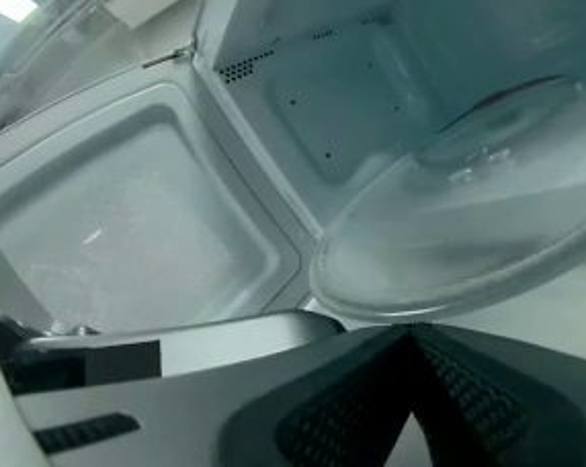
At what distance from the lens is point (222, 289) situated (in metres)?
0.263

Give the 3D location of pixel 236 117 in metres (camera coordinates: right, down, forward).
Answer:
(-0.052, -0.096, 0.263)

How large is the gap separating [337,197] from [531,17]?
0.934 feet

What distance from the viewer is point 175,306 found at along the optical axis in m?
0.248

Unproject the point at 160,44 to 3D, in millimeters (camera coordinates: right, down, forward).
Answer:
(-1442, -1780, 2852)

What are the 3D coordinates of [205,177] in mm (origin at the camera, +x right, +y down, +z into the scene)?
(-72, -44, 263)

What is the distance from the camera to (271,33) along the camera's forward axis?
245 mm

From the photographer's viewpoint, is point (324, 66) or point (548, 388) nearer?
point (548, 388)

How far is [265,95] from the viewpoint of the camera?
27.1 cm

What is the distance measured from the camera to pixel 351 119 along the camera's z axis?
12.55 inches

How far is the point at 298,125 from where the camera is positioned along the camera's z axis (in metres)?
0.286

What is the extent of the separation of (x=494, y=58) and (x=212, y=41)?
0.305 meters

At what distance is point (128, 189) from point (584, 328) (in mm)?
292

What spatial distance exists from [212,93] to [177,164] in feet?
0.221

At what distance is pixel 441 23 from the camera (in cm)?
29.1

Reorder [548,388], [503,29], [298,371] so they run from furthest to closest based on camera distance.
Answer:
[503,29] > [298,371] > [548,388]

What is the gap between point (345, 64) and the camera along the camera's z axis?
317 millimetres

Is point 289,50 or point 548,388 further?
point 289,50

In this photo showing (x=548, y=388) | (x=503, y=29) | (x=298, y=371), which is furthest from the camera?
(x=503, y=29)

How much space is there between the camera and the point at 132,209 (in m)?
0.242

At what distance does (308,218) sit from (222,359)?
19.9 centimetres

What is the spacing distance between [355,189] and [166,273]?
7.17 inches
